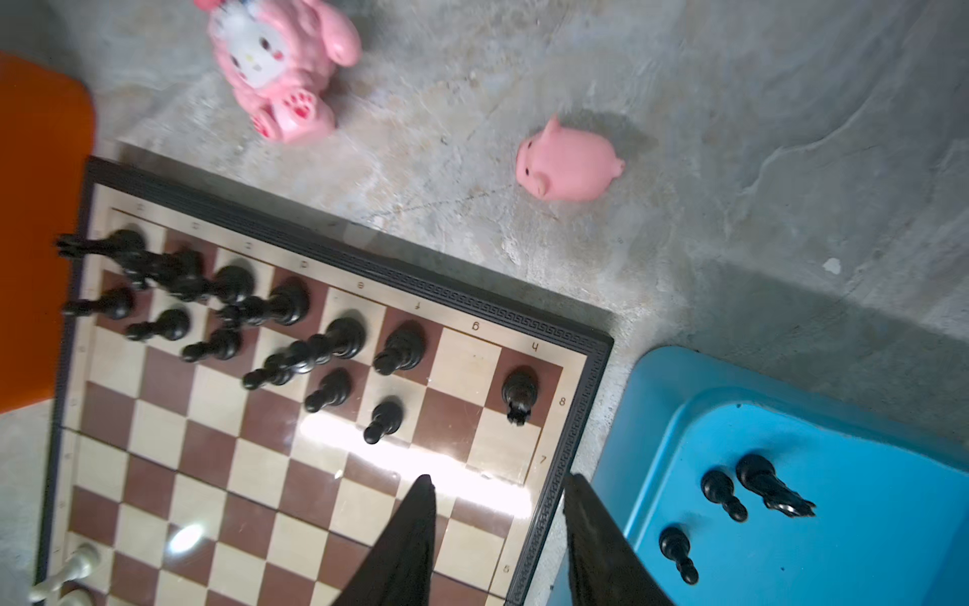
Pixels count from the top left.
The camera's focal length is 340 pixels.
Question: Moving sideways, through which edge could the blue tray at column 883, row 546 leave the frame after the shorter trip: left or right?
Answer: Right.

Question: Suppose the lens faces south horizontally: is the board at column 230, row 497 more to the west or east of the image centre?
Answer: East.

